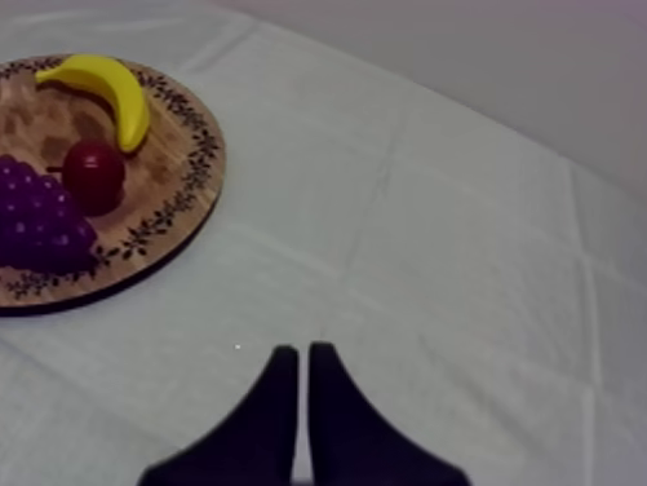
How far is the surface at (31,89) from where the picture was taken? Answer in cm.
41.1 centimetres
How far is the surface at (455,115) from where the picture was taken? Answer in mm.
578 millimetres
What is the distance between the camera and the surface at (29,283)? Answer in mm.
270 millimetres
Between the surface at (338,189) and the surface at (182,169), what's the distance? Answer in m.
0.132 metres
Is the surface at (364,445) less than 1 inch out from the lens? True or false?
False
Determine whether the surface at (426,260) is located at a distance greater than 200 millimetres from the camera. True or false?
True
